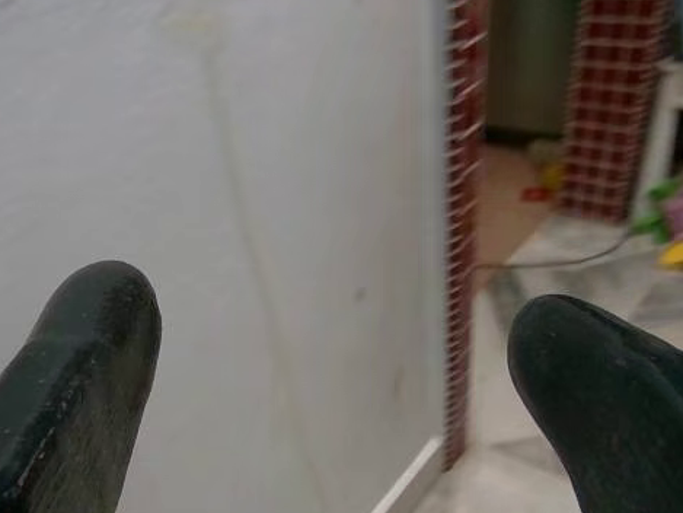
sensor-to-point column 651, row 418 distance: 7.1 cm
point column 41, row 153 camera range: 34.2 cm
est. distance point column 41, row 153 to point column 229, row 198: 15.7 cm
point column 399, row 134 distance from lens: 64.1 cm
